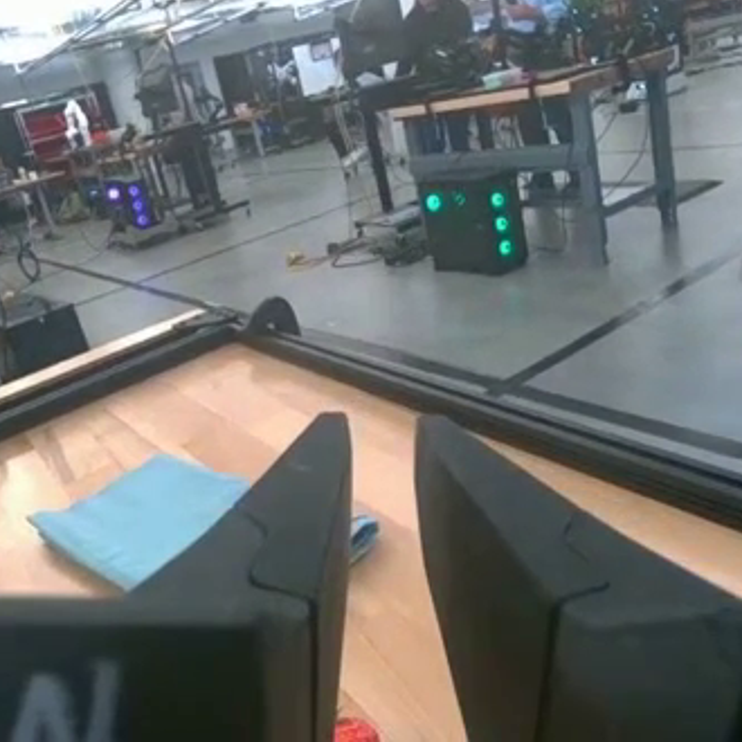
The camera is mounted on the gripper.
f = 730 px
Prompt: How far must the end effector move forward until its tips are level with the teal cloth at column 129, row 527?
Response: 30.5 centimetres

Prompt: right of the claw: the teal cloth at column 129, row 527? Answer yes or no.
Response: No

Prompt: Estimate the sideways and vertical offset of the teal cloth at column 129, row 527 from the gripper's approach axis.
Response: 13.5 centimetres to the left, 23.0 centimetres down

